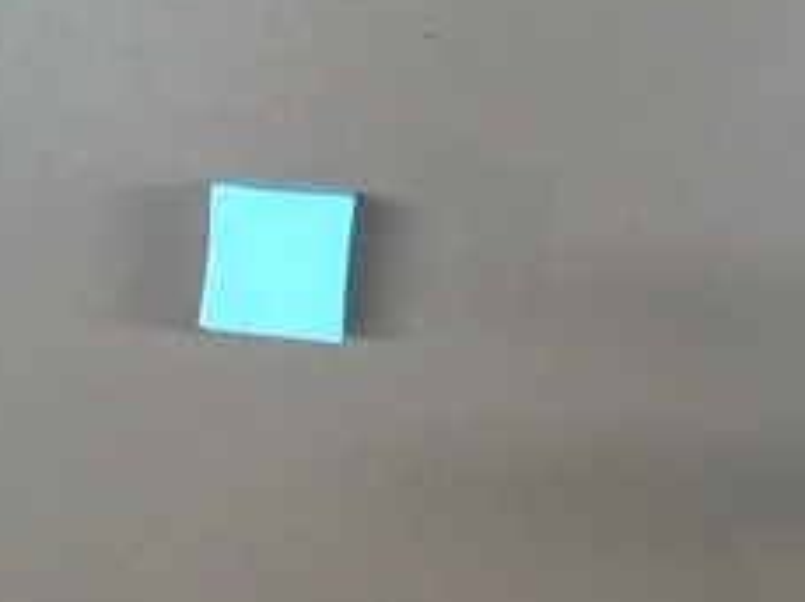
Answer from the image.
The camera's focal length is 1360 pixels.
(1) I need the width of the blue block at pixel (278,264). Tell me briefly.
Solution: 5.7 cm wide.
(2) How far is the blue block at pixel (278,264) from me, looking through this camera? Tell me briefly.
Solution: Approximately 55.2 cm.
